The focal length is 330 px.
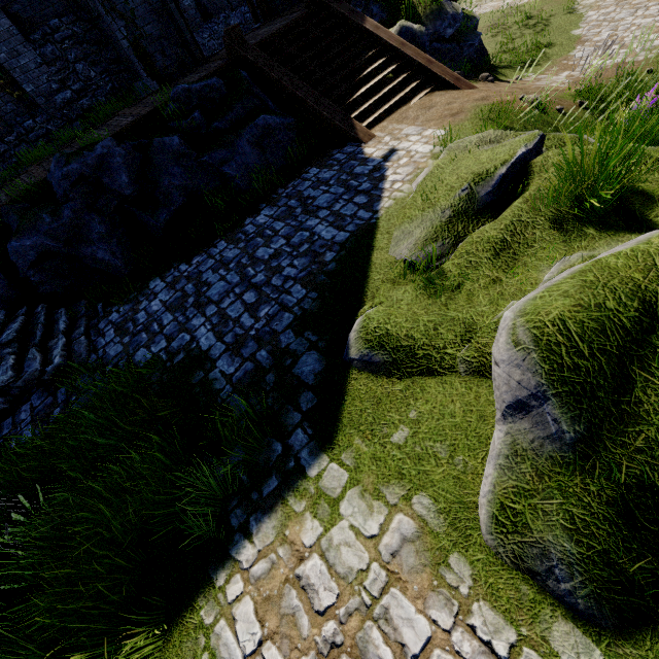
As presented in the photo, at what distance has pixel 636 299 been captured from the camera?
220 centimetres

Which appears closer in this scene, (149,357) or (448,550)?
(448,550)

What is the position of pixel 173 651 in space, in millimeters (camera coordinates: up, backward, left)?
(-2716, -2781, 1317)

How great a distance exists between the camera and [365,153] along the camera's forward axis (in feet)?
23.9

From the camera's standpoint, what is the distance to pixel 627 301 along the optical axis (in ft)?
7.25

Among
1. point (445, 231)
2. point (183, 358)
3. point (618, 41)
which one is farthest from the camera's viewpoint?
point (618, 41)

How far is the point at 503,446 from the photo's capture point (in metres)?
2.50

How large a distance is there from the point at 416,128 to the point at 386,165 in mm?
1604

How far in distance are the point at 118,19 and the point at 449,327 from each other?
12.0 meters

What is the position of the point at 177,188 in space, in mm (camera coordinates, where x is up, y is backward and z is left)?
(3149, -7383, 3403)

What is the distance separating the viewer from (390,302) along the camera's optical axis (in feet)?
13.7

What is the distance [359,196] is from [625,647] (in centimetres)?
627

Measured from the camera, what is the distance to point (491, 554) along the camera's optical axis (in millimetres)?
2357

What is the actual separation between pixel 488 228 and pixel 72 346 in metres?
7.26

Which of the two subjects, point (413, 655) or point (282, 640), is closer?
point (413, 655)

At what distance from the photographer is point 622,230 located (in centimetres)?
346

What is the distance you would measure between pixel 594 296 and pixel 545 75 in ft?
41.3

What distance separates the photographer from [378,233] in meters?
5.38

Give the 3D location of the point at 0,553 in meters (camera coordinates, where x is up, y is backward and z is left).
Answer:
(-2.76, -4.06, 4.06)

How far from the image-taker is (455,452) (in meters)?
2.89

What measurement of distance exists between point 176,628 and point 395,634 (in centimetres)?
195

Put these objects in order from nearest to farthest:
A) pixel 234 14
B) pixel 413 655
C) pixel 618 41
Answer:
1. pixel 413 655
2. pixel 618 41
3. pixel 234 14
